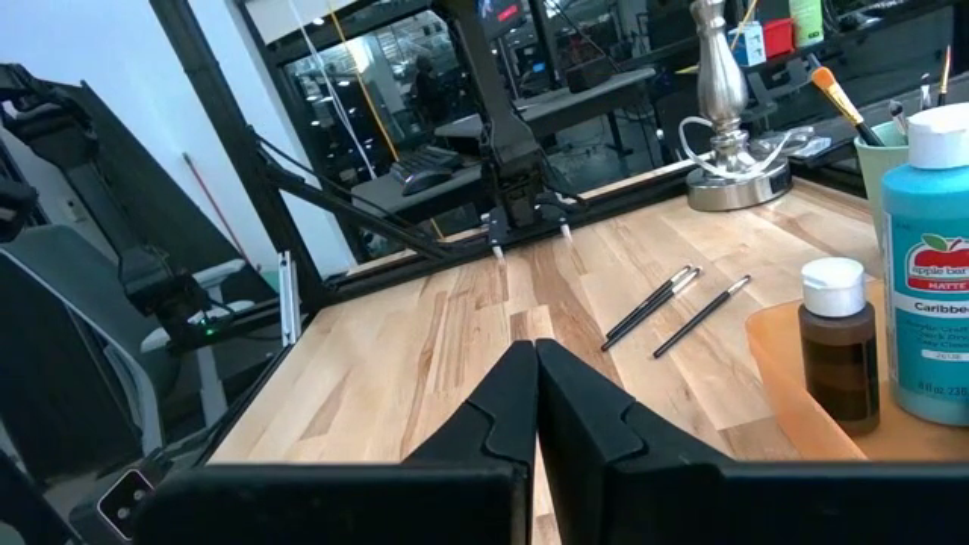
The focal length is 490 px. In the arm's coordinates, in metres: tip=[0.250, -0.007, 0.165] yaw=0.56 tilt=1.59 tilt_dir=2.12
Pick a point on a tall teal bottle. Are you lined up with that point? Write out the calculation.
Tall teal bottle: pixel (927, 186)
Spot straight below the gripper: below the image
Offset right in the image ≈ 0.179 m
Offset up in the image ≈ 0.122 m
Image right, in the arm's axes = (cos(yaw), sin(yaw)) = (cos(0.56), sin(0.56)) = (0.847, 0.531)
Image up, in the arm's axes = (-sin(yaw), cos(yaw)) = (-0.531, 0.847)
Move = offset right × image right + offset up × image up = 0.179 × (0.847, 0.531) + 0.122 × (-0.531, 0.847) = (0.087, 0.198) m
New position = tip + move = (0.250, -0.007) + (0.087, 0.198) = (0.337, 0.191) m
Length of the move = √(0.087² + 0.198²) = 0.216 m
Lined up (within 0.02 m)? 0.216 ≥ 0.02, so no
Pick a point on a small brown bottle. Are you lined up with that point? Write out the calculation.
Small brown bottle: pixel (836, 312)
Spot straight below the gripper: below the image
Offset right in the image ≈ 0.138 m
Offset up in the image ≈ 0.130 m
Image right, in the arm's axes = (cos(yaw), sin(yaw)) = (cos(0.56), sin(0.56)) = (0.847, 0.531)
Image up, in the arm's axes = (-sin(yaw), cos(yaw)) = (-0.531, 0.847)
Move = offset right × image right + offset up × image up = 0.138 × (0.847, 0.531) + 0.130 × (-0.531, 0.847) = (0.048, 0.183) m
New position = tip + move = (0.250, -0.007) + (0.048, 0.183) = (0.298, 0.176) m
Length of the move = √(0.048² + 0.183²) = 0.189 m
Lined up (within 0.02 m)? 0.189 ≥ 0.02, so no
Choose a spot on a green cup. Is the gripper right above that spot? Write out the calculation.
Green cup: pixel (880, 159)
Spot straight below the gripper: below the image
Offset right in the image ≈ 0.265 m
Offset up in the image ≈ 0.272 m
Image right, in the arm's axes = (cos(yaw), sin(yaw)) = (cos(0.56), sin(0.56)) = (0.847, 0.531)
Image up, in the arm's axes = (-sin(yaw), cos(yaw)) = (-0.531, 0.847)
Move = offset right × image right + offset up × image up = 0.265 × (0.847, 0.531) + 0.272 × (-0.531, 0.847) = (0.080, 0.371) m
New position = tip + move = (0.250, -0.007) + (0.080, 0.371) = (0.330, 0.364) m
Length of the move = √(0.080² + 0.371²) = 0.380 m
Lined up (within 0.02 m)? 0.380 ≥ 0.02, so no
